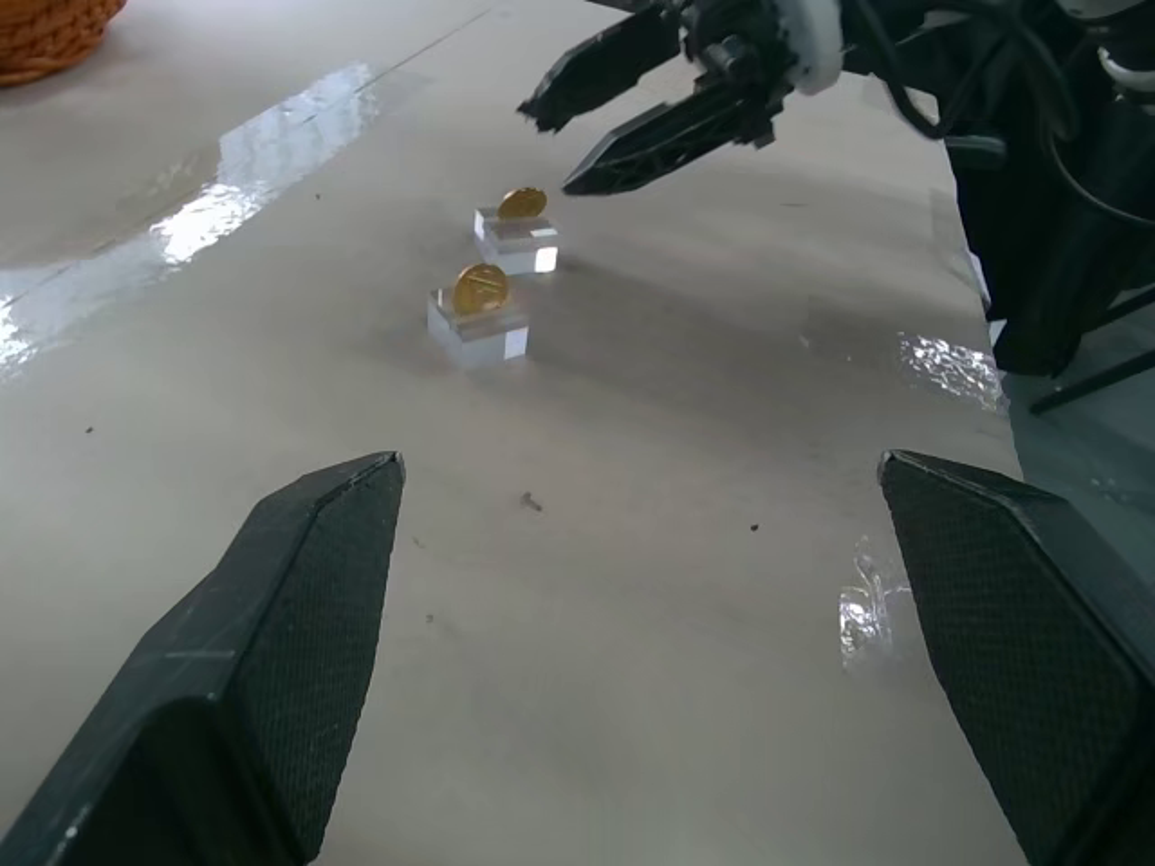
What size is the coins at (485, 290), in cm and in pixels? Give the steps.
True size: about 2.0 cm
Edges: (453, 290), (508, 290)
Size in the image = 508 - 453 = 55 px
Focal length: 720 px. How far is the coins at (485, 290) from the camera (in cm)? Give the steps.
Distance from the camera = focal length * true size / size in the image = 720 * 2.0 / 55 = 26.2 cm
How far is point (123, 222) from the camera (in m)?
0.30
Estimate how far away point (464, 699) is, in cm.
17.4
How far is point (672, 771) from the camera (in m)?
0.17
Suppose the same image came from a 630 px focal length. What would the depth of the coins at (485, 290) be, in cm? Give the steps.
Distance from the camera = focal length * true size / size in the image = 630 * 2.0 / 55 = 22.9 cm
